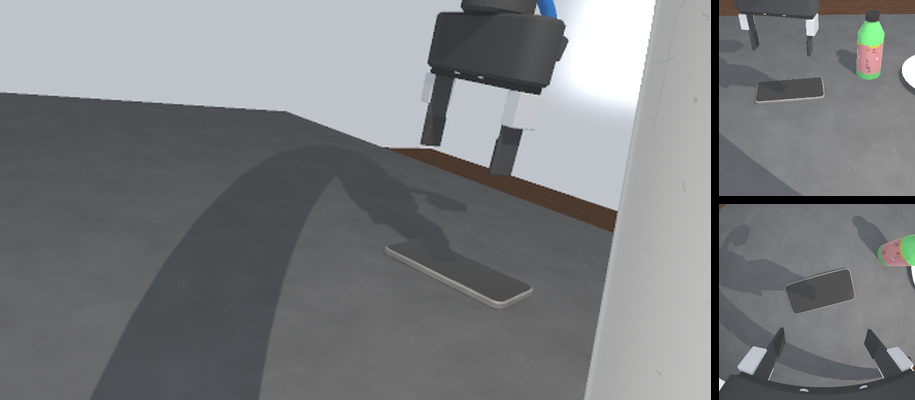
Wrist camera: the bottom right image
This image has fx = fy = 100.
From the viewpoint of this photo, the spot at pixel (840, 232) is 7.6 inches away.
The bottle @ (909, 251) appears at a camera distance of 4.0 inches.
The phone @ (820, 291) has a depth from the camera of 8.9 inches.
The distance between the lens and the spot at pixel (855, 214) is 6.9 inches.
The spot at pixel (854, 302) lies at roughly 9.4 inches from the camera.
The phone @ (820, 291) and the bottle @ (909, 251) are 7.5 inches apart.
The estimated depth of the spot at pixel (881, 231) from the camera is 7.2 inches.
